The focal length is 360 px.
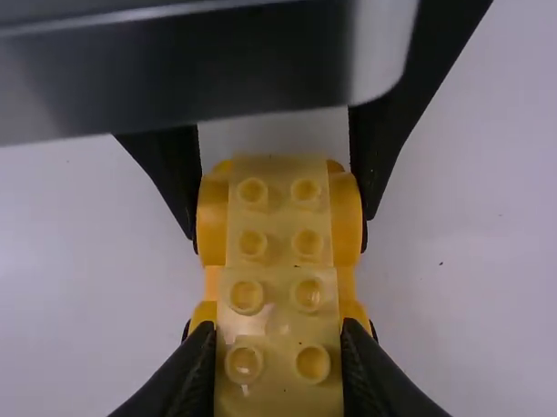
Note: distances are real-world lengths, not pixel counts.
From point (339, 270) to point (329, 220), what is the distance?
0.019 m

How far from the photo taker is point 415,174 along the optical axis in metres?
0.155

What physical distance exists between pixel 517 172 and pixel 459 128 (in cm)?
3.1

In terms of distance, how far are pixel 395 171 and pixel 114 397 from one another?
0.463ft

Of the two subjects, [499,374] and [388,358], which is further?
[499,374]

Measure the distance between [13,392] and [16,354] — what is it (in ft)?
0.042

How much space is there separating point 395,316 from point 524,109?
0.118m

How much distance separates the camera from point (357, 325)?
0.086 meters

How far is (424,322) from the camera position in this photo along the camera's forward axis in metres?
0.133

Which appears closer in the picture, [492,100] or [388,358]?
[388,358]

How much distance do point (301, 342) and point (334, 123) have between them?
0.108 meters

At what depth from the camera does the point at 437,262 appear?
141 millimetres

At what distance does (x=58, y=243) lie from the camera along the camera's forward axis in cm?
14.5

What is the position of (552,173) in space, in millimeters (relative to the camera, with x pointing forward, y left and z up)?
(155, -120, 15)

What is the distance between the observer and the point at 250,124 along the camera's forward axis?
16.5 centimetres

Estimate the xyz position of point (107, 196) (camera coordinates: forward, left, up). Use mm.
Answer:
(153, 73, 5)

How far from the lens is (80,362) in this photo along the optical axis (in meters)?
0.129

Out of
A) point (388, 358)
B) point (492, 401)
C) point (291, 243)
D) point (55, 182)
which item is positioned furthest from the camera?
point (55, 182)

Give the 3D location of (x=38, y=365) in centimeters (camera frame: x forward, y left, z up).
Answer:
(12.9, 8.8, -5.8)

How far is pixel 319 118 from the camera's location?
0.166m

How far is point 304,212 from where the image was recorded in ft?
0.337

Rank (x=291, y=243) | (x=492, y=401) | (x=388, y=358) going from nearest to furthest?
(x=388, y=358), (x=291, y=243), (x=492, y=401)

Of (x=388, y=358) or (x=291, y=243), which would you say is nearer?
(x=388, y=358)
